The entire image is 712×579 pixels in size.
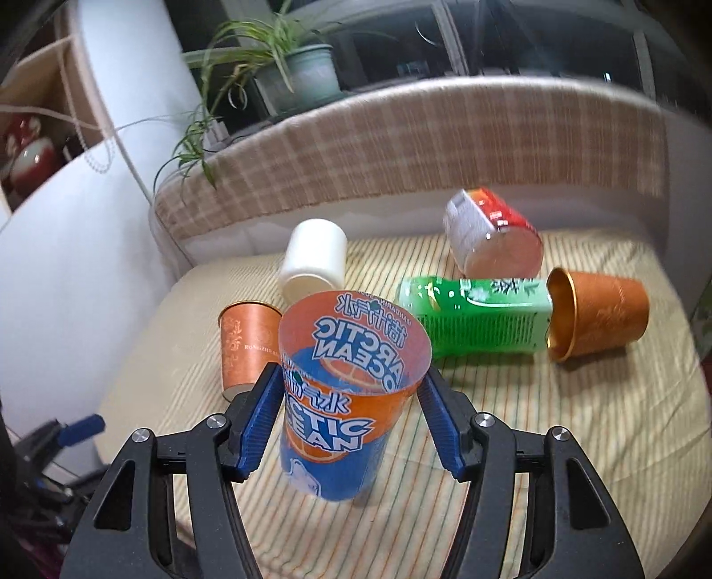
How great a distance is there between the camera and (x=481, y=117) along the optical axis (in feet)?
0.755

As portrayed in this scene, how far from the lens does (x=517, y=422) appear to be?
15.4 centimetres

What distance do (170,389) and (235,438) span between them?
31.0 cm

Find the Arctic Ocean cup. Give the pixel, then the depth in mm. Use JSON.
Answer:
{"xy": [342, 401], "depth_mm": 82}

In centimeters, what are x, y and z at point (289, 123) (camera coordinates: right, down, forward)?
(-8.2, -23.0, 30.7)

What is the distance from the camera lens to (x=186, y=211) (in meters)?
0.470

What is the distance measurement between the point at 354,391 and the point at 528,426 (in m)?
0.152

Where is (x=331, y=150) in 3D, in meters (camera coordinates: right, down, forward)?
(-0.026, -0.187, 0.318)

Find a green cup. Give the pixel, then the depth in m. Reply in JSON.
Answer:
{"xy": [476, 319], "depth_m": 0.172}

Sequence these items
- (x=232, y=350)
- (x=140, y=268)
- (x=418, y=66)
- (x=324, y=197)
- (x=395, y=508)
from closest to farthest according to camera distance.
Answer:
(x=395, y=508) < (x=232, y=350) < (x=324, y=197) < (x=140, y=268) < (x=418, y=66)

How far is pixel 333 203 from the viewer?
37.9 cm

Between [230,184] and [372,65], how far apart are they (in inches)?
33.78

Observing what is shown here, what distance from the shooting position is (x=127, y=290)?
0.445 m

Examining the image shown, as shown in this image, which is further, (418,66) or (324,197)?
(418,66)

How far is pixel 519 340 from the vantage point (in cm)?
16.5

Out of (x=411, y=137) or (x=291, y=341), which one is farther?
(x=411, y=137)

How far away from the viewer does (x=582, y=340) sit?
0.439 ft

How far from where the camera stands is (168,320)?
1.371 ft

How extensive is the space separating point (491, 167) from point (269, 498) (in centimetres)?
40.1
